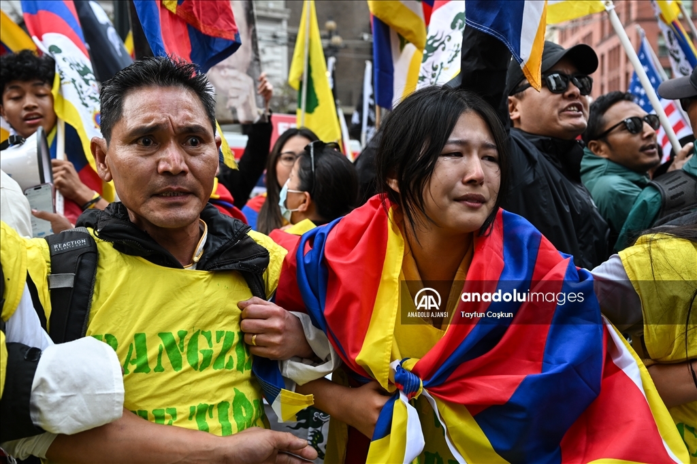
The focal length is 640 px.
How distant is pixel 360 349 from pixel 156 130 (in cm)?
88

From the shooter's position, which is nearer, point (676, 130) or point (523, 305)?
point (523, 305)

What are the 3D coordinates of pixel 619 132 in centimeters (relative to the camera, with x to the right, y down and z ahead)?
(180, -66, 423)

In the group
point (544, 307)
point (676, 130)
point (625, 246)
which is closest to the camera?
point (544, 307)

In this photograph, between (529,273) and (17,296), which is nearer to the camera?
(17,296)

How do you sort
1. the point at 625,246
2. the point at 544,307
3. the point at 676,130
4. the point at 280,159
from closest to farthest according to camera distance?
the point at 544,307 < the point at 625,246 < the point at 280,159 < the point at 676,130

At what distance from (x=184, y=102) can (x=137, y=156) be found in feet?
0.73

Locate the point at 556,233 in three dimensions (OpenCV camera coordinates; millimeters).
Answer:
(919, 8, 2824)

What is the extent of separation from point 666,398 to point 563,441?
1.17ft

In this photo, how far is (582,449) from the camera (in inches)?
70.1

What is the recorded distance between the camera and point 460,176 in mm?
1957

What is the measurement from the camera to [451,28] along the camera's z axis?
3760mm

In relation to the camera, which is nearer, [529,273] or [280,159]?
[529,273]

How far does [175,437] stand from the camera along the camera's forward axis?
1729 mm

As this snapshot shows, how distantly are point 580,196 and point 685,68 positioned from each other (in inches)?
112

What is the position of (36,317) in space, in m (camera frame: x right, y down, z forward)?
(-0.80, 0.22, 1.63)

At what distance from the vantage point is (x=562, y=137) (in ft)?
10.6

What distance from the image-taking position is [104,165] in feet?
6.66

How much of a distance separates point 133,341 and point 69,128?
8.70 ft

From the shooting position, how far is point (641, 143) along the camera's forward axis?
13.9 feet

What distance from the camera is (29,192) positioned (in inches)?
120

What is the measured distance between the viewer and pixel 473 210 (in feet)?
6.38

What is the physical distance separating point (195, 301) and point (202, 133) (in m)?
0.51
